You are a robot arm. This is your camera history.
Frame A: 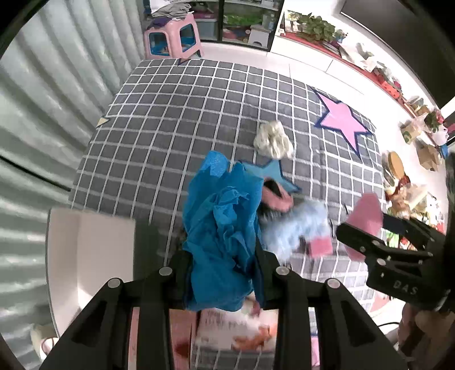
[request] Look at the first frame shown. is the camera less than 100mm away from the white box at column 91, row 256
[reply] Nope.
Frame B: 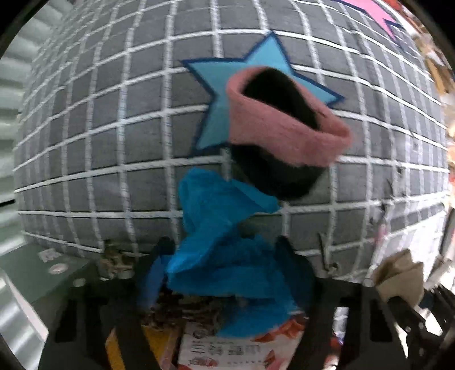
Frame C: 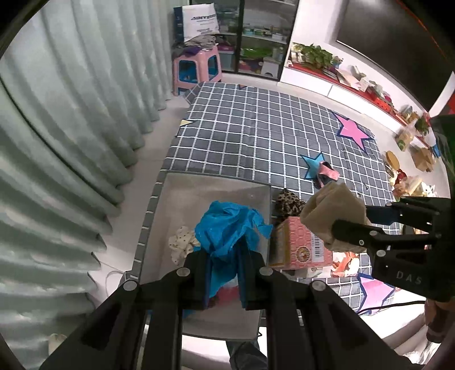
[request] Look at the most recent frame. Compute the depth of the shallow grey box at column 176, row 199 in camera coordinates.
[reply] Roughly 391mm from the viewpoint.
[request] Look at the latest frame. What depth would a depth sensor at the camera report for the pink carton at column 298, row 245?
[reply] The camera is 222mm from the pink carton at column 298, row 245.
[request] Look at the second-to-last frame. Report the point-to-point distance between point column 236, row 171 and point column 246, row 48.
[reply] I'd say 94mm.
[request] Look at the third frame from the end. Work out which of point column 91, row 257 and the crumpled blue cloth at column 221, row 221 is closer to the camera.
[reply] The crumpled blue cloth at column 221, row 221 is nearer the lens.
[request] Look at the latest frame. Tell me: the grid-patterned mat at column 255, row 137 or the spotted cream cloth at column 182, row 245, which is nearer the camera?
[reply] The spotted cream cloth is the nearer one.
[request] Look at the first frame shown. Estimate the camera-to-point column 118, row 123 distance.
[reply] It's roughly 338mm from the lens.
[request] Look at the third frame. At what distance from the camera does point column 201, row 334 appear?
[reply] Depth: 203mm.
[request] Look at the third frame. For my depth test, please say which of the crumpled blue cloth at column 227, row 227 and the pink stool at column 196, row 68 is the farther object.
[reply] The pink stool is deeper.
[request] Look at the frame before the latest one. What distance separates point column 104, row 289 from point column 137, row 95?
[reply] Around 128mm, point to point.
